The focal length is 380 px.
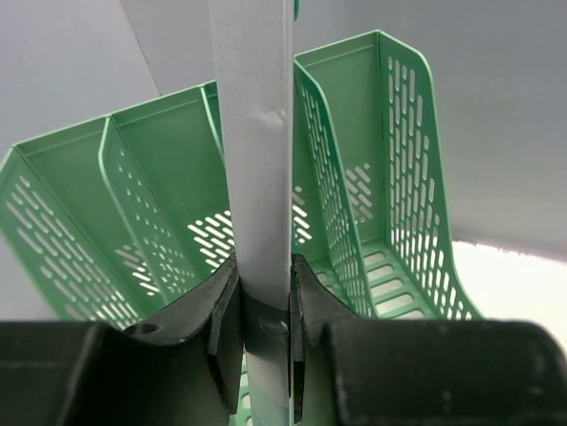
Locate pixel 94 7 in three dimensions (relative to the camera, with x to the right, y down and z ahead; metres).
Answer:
(-0.246, -0.267, 0.485)

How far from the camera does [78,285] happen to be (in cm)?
32.4

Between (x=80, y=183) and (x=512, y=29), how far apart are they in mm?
403

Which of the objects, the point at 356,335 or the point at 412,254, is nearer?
the point at 356,335

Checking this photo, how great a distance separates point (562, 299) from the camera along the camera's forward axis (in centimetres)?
39.8

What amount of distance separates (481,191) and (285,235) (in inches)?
16.28

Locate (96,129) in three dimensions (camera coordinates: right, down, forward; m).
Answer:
(-0.157, -0.070, 0.313)

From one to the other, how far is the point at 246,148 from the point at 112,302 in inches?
13.52

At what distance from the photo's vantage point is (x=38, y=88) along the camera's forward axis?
445 millimetres

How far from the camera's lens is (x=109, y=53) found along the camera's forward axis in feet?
1.688

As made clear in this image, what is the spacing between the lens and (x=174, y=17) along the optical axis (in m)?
0.488

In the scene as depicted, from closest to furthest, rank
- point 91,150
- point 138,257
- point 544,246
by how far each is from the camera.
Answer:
1. point 91,150
2. point 138,257
3. point 544,246

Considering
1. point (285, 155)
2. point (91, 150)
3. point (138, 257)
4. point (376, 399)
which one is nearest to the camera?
point (376, 399)

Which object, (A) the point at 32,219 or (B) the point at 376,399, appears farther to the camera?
(A) the point at 32,219

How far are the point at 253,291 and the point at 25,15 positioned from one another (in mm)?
483

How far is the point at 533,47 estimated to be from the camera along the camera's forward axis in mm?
323

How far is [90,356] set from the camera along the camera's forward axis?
0.115 ft

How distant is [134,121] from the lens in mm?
318

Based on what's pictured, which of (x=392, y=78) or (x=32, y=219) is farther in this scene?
(x=392, y=78)

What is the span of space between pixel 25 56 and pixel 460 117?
1.610 feet

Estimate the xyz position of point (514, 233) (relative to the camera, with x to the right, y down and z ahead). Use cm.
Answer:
(28.3, 2.5, 45.5)

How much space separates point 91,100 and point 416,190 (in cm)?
43.4

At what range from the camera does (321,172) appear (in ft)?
1.173
